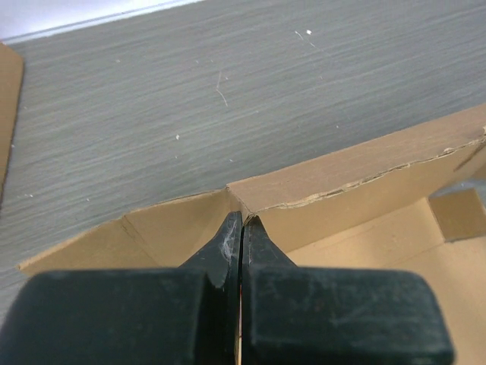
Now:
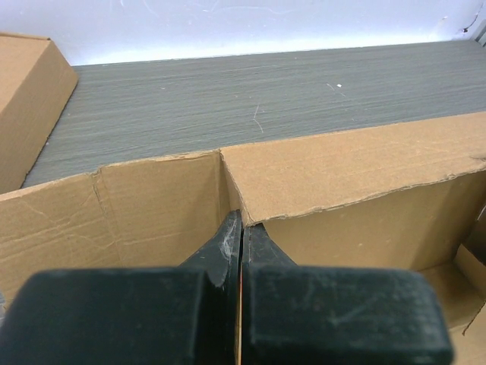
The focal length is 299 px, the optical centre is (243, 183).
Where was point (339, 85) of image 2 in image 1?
[308, 32]
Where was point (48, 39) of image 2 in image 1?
out of view
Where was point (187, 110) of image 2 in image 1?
[146, 87]
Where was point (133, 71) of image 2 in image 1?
[81, 40]
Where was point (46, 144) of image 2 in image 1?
[12, 146]
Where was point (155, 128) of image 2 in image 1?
[117, 113]
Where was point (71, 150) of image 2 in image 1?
[38, 150]
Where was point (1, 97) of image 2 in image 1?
out of view
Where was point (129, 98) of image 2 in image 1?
[84, 79]
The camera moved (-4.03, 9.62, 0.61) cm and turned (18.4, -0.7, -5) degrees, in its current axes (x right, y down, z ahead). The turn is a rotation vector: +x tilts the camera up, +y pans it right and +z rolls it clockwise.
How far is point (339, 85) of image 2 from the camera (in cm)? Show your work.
Match in image 1: (308, 32)
Lens distortion: small
Without the rotation = (308, 32) rotated by (-18.4, 0.7, 5) degrees = (313, 144)
Parallax in y = 144 − 85 = 59 px
Pixels from centre = 144 − 183 = -39 px
Depth = (focal length × move down − pixels from centre × move ahead) / parallax = (299 × 9.62 − (-39) × 0.61) / 59 = (2876.38 − (-23.79)) / 59 = 2900.17 / 59 = 49.2 cm
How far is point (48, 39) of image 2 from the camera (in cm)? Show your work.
Match in image 1: out of view, so can't triangulate
Depth ≈ 38.4 cm
